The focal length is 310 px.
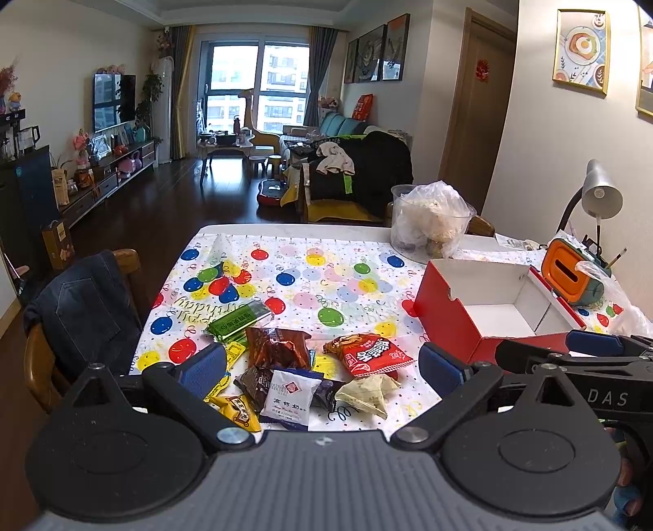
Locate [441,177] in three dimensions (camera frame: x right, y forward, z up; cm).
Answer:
(101.5, 240.9, 81.6)

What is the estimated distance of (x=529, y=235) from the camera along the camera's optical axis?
1146 millimetres

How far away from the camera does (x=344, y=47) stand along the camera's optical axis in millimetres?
3820

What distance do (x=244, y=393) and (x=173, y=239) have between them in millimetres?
2164

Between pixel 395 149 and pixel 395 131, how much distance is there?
312 millimetres

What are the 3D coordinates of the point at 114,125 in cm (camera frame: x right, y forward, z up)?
(-262.3, 285.3, 185.5)

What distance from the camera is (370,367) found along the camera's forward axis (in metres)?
0.400

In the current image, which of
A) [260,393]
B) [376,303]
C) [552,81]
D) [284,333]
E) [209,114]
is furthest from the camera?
[209,114]

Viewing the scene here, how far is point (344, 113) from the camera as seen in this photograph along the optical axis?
4.054 m

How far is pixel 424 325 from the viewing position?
546 mm

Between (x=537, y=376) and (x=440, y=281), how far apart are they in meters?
0.439

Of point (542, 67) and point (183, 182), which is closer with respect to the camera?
point (542, 67)

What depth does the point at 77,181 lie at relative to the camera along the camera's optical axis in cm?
212.2

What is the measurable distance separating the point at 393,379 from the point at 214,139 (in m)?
3.571

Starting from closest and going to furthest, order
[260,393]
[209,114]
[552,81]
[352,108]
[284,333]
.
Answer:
[260,393], [284,333], [552,81], [352,108], [209,114]

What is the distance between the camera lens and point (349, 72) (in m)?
3.691

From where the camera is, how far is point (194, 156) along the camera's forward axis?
440.7 cm

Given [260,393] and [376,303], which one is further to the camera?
[376,303]

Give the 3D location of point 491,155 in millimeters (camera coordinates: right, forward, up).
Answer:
(1553, 2371, 1079)

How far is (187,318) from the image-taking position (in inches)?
19.44

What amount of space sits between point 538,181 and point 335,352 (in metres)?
1.228

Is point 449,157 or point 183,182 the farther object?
point 183,182

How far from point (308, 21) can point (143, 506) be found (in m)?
4.976
